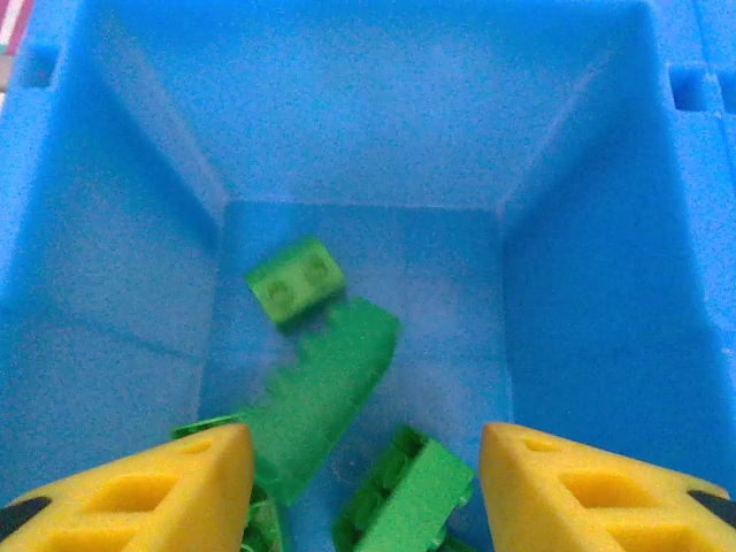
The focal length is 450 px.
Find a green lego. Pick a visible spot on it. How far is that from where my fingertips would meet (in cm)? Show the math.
Where the fingertips would meet: at (365, 448), depth ≈ 9.3 cm
Green lego: at (303, 276), depth ≈ 17.4 cm
Forward = object depth - fingertip depth = 17.4 - 9.3 = 8.1 cm
Right of the fingertips ≈ -2.3 cm
Down from the fingertips ≈ -3.6 cm
Total distance = √(forward² + right² + down²) = √(8.1² + (-2.3)² + (-3.6)²) = 9.2 cm
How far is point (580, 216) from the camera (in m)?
0.133
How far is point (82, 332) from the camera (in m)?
0.106
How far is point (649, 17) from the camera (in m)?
0.101
